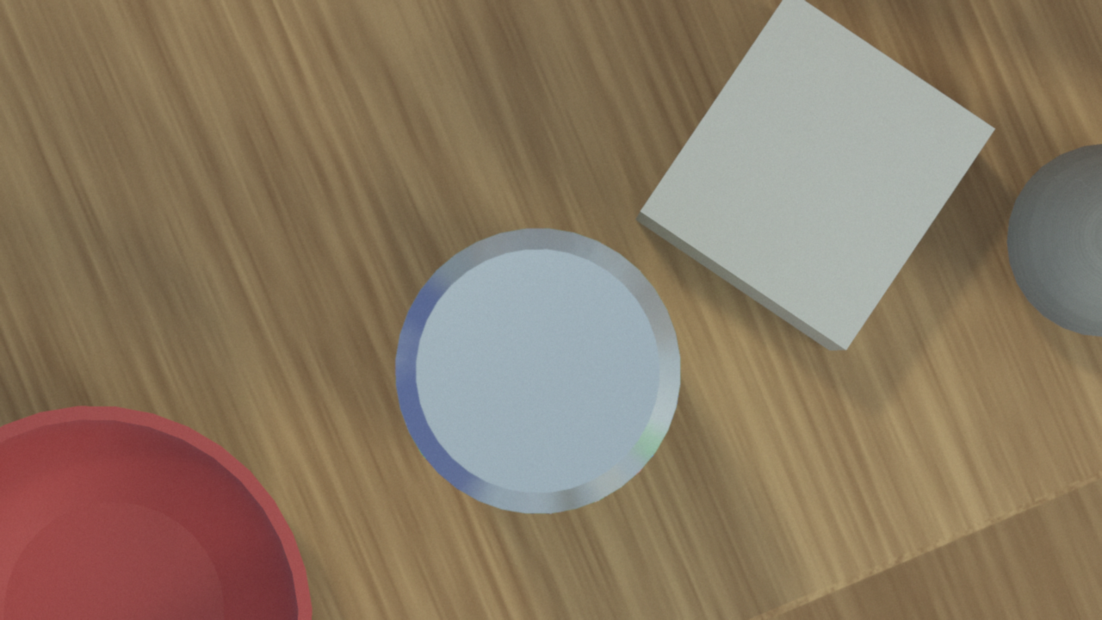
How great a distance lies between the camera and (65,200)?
69.2 centimetres

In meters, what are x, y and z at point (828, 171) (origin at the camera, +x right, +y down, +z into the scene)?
(0.060, -0.030, 0.652)

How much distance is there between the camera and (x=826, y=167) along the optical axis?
652mm

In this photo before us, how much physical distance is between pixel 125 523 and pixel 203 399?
33mm

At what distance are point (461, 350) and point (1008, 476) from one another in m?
0.183

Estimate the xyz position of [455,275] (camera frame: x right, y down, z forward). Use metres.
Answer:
(-0.018, -0.006, 0.559)

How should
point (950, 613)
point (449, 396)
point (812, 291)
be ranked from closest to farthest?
point (449, 396), point (812, 291), point (950, 613)

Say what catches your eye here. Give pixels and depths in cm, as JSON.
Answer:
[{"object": "can", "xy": [537, 370], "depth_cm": 55.7}]

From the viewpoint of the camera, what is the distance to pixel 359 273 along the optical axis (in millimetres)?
692

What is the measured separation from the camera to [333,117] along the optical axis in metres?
0.692

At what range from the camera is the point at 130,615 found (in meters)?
0.687

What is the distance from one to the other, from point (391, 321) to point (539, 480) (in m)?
0.142

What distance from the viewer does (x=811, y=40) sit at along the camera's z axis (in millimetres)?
653

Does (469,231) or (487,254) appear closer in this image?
(487,254)

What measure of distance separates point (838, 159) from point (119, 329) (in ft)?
0.557

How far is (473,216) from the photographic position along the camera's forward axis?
692 mm

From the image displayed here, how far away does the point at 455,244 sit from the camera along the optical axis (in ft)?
2.270
